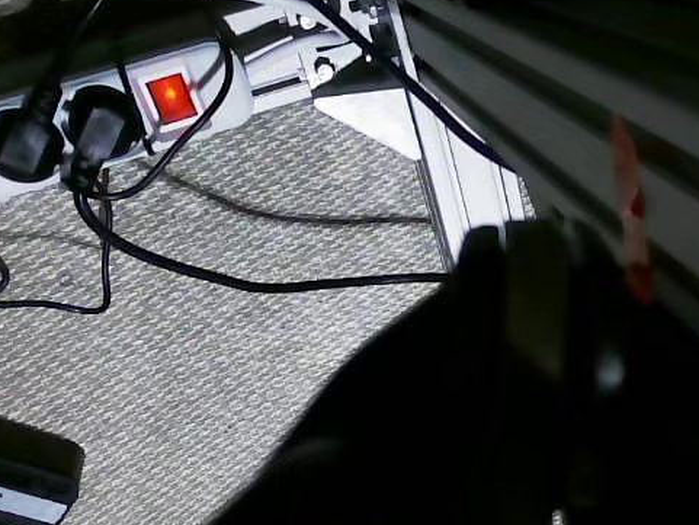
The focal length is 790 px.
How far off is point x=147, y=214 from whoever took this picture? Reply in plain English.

Point x=147, y=214 appears at a camera distance of 54.6 cm.

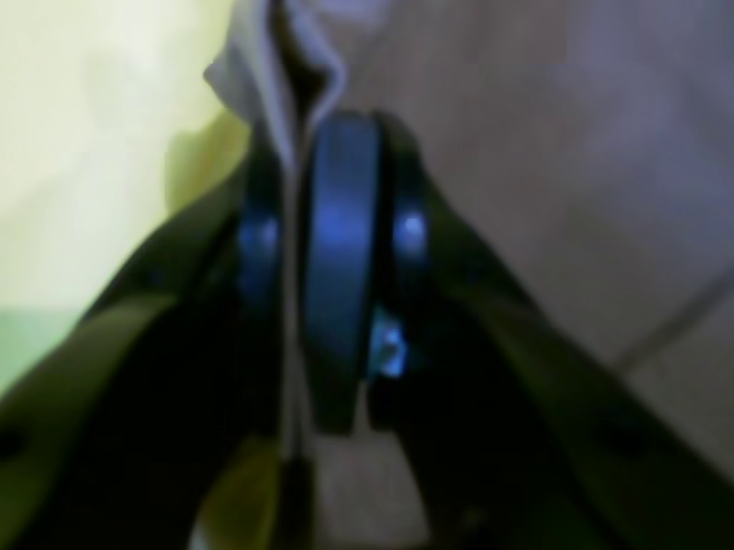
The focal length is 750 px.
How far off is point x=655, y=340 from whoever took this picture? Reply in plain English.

Point x=655, y=340 appears at a camera distance of 19.7 cm.

